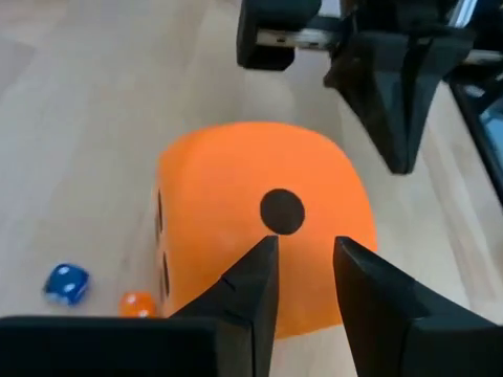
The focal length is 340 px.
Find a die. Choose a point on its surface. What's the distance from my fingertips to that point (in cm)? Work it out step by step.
Where the fingertips would meet: at (303, 250), depth ≈ 11.0 cm
Die: at (66, 286), depth ≈ 16.1 cm
Ahead = object depth − fingertip depth = 16.1 − 11.0 = 5.1 cm
Right of the fingertips ≈ -10.8 cm
Down from the fingertips ≈ 2.7 cm
Distance = √(ahead² + right² + down²) = √(5.1² + (-10.8)² + 2.7²) = 12.2 cm
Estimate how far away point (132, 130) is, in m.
0.240
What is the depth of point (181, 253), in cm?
12.1
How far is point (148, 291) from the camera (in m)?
0.188
